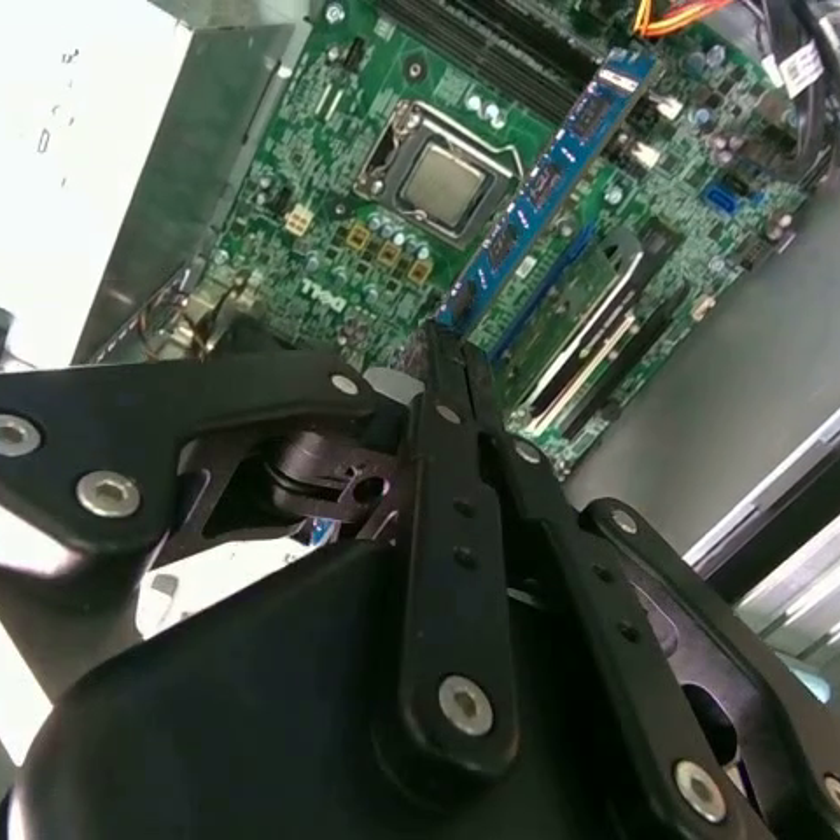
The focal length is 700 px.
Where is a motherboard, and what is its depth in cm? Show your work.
Pixel: (422, 121)
Opposite edges: (284, 93), (724, 291)
Span in the image = sqrt((724 - 284)**2 + (291 - 93)**2) = 482 px
Real span ~ 24.4 cm
Depth = focal length * real span / span in the image = 700 * 24.4 / 482 = 35.4 cm
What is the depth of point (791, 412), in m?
0.28
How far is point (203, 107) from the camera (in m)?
0.24
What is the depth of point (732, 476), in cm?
28.5
